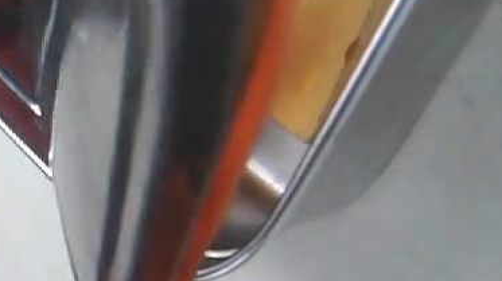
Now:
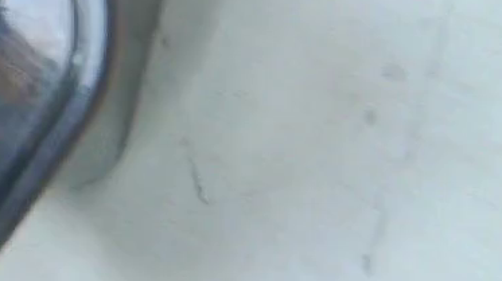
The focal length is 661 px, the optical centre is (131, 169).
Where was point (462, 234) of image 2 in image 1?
out of view
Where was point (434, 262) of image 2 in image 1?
out of view
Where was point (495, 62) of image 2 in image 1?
out of view
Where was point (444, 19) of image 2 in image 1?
out of view
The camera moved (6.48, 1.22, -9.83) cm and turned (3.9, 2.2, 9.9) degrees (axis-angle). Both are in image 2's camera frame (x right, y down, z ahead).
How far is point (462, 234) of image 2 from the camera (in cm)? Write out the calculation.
Same point in image 1: out of view, so can't triangulate
Depth by eye ≈ 19.2 cm
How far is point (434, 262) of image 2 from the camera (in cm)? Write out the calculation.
Same point in image 1: out of view, so can't triangulate
Depth by eye ≈ 19.8 cm
